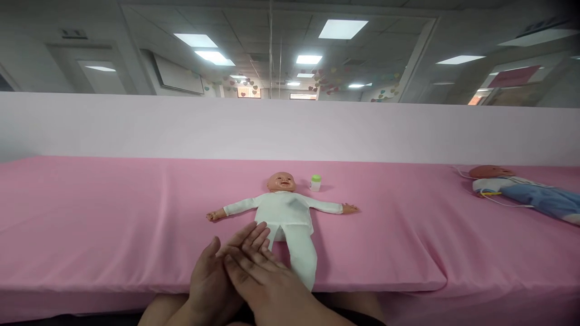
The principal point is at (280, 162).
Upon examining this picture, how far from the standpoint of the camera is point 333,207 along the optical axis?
0.492 m

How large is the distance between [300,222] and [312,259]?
0.340 ft

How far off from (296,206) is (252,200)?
0.549 ft

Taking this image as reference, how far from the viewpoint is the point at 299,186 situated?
66.7cm

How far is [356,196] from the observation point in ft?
1.967

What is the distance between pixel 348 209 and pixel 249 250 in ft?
1.239

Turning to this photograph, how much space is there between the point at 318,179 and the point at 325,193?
83mm

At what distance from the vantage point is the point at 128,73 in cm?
174.2

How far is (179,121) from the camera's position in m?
1.778

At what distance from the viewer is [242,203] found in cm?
49.3

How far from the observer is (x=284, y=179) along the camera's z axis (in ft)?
1.768

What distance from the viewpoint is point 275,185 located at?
526 mm

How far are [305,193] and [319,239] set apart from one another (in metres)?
0.240

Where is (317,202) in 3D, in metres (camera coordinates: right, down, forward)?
(0.128, 0.185, 0.500)

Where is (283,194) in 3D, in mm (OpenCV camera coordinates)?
(12, 148, 502)

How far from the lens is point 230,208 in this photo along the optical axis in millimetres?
472

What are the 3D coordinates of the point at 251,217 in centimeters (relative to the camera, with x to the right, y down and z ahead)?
(-9.7, 24.1, 47.8)
